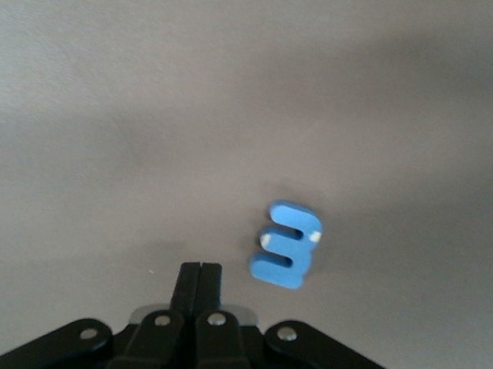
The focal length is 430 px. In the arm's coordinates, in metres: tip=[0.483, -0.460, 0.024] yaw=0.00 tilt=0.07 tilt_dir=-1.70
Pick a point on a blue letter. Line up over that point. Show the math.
Blue letter: pixel (286, 246)
Going straight down, the gripper lands at: (204, 267)
Gap right in the image ≈ 0.037 m
Gap up in the image ≈ 0.013 m
Image right, in the arm's axes = (cos(yaw), sin(yaw)) = (cos(0.00), sin(0.00)) = (1.000, 0.000)
Image up, in the arm's axes = (-sin(yaw), cos(yaw)) = (0.000, 1.000)
Move = gap right × image right + gap up × image up = 0.037 × (1.000, 0.000) + 0.013 × (0.000, 1.000) = (0.037, 0.013) m
New position = tip + move = (0.483, -0.460) + (0.037, 0.013) = (0.520, -0.447) m
Distance to move = √(0.037² + 0.013²) = 0.039 m
Lined up to begin with (within 0.02 m)? 0.039 ≥ 0.02, so no
